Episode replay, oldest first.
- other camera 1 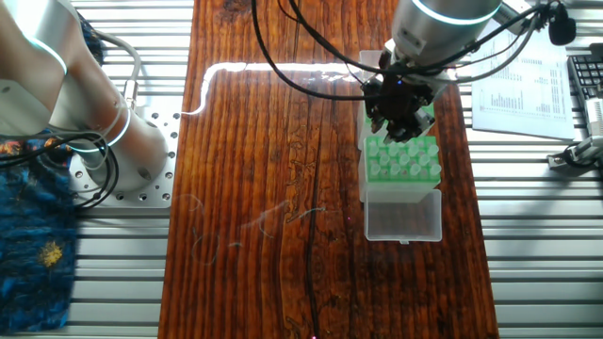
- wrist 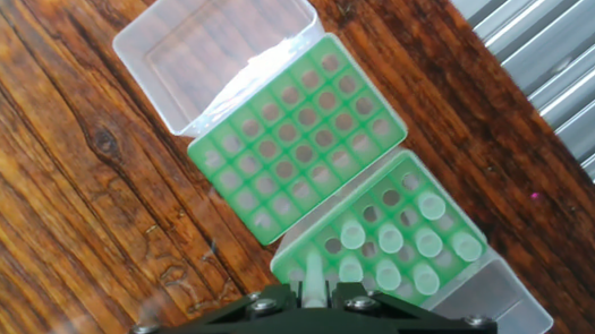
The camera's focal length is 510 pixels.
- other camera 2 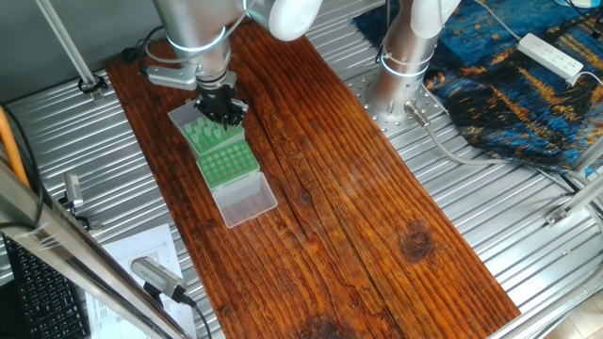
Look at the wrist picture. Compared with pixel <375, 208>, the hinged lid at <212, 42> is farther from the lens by 100 millimeters.
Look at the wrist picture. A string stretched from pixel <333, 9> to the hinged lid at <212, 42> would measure 111 millimeters.
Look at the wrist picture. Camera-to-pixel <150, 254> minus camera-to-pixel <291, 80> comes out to 170 millimeters.
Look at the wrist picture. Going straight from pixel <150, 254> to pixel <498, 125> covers 346 millimeters.
